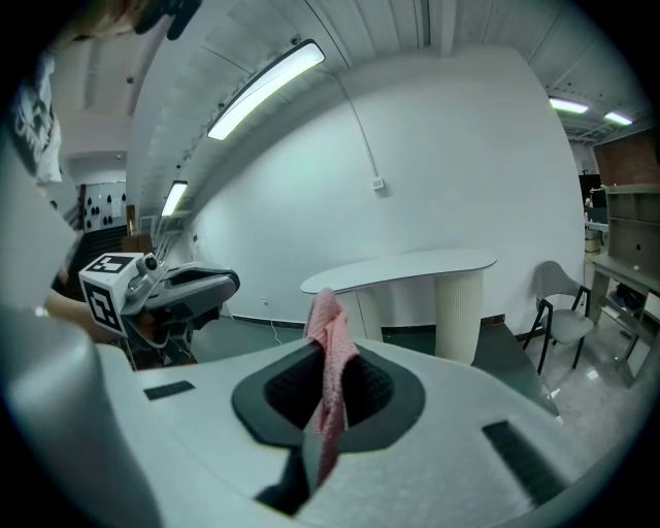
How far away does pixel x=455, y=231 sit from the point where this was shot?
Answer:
97.9 centimeters.
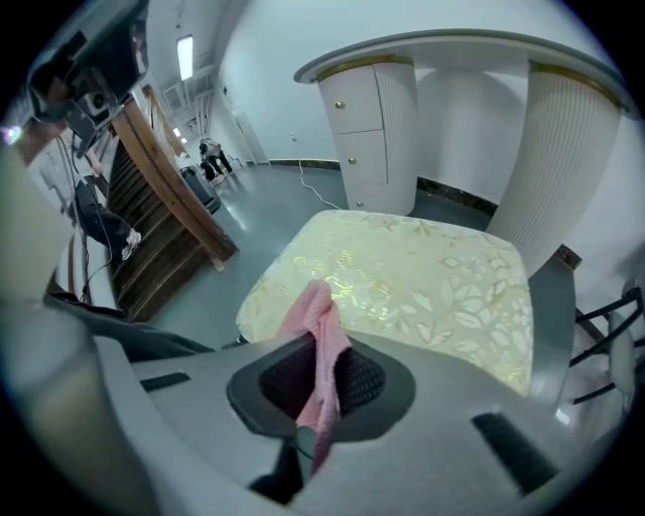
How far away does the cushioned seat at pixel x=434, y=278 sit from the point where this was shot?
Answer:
13.8 centimeters.
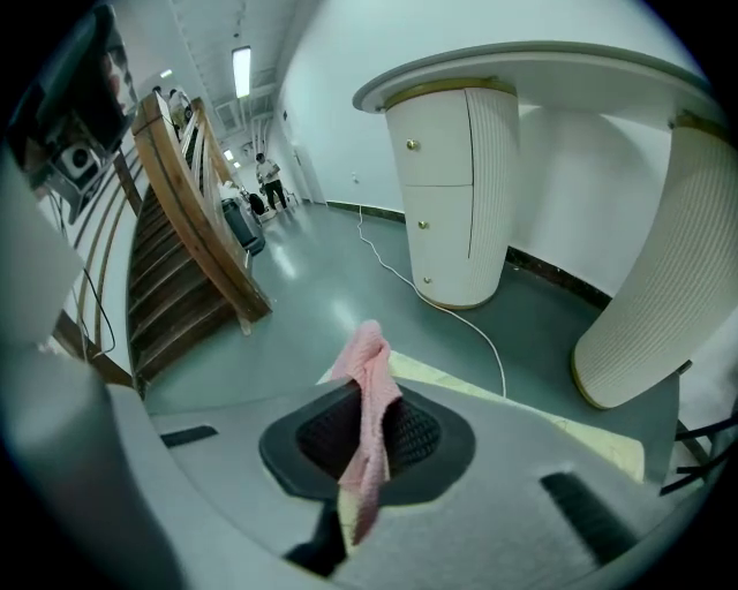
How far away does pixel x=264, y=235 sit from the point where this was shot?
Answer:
251.8 centimeters.
